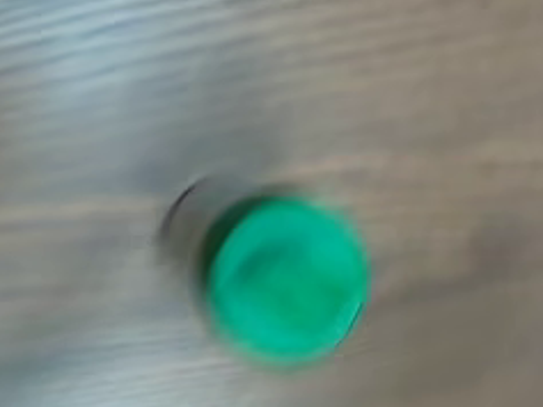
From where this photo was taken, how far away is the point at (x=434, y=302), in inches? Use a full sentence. The range from the camera to the point at (x=434, y=302) is 16.7 in.
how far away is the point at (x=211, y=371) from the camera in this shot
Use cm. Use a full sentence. The camera sees the point at (x=211, y=371) at a depth of 38.4 cm.
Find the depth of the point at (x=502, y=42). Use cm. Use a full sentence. The point at (x=502, y=42) lies at roughly 41.6 cm from the camera.
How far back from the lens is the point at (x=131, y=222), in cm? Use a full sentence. In camera coordinates, the point at (x=131, y=222) has a depth of 35.8 cm.
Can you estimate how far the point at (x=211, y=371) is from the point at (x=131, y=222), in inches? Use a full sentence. Measured point to point, the point at (x=131, y=222) and the point at (x=211, y=371) are 3.4 in apart.
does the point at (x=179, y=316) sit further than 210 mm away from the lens yes
